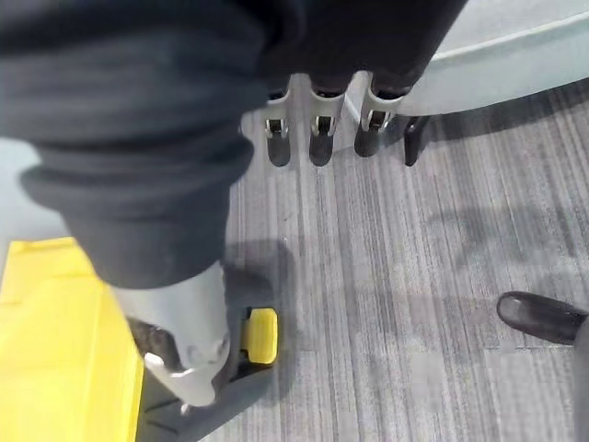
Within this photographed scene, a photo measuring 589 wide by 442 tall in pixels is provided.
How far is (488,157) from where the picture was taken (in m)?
0.590

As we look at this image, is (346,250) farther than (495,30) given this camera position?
Yes

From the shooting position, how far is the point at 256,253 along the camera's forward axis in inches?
31.76

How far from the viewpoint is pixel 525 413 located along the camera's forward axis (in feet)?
1.508

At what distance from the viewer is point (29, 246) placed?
480 millimetres

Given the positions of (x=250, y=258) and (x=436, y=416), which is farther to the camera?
(x=250, y=258)

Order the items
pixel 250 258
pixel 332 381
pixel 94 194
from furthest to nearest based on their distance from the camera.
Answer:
pixel 250 258 → pixel 332 381 → pixel 94 194

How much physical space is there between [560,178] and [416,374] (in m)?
0.467

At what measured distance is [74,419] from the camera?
0.325 metres

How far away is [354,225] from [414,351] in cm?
30.0

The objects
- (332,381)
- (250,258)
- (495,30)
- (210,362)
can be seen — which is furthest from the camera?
(250,258)

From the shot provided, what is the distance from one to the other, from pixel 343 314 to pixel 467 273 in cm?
26.8

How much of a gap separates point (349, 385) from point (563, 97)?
74.1 cm

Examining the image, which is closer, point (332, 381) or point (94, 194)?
point (94, 194)

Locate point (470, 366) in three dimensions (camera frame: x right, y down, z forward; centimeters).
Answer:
(34.1, 25.1, 51.2)

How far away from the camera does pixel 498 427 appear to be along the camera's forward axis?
47.1cm

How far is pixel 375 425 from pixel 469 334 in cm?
26.0

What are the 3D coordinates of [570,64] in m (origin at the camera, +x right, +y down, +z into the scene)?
(0.348, -0.204, 0.328)

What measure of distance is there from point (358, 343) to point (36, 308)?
1.929 ft

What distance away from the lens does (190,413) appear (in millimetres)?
406

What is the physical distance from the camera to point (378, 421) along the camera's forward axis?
556mm

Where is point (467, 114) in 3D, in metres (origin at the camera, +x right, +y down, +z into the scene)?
(0.409, -0.265, 0.629)

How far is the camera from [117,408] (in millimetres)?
306
